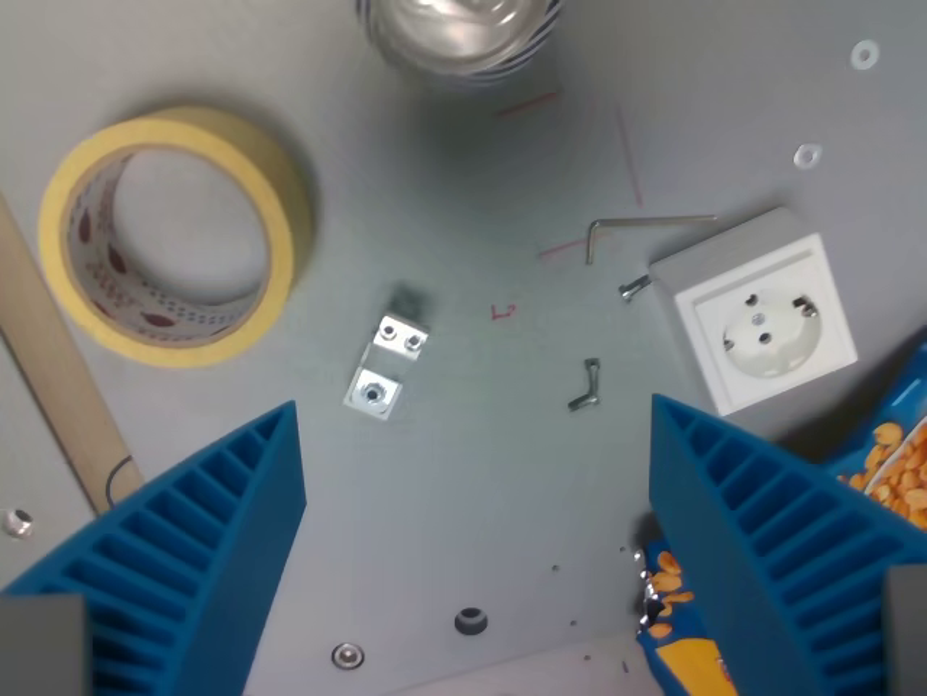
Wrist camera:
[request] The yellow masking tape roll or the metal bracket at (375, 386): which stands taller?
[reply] The yellow masking tape roll.
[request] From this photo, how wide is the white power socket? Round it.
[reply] Around 6 centimetres.
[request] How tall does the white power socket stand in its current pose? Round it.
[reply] Around 5 centimetres.
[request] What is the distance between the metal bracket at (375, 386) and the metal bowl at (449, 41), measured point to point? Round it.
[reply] Around 18 centimetres.
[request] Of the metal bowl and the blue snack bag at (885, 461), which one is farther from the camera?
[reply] The blue snack bag.
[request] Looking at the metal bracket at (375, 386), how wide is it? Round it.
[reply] Around 2 centimetres.
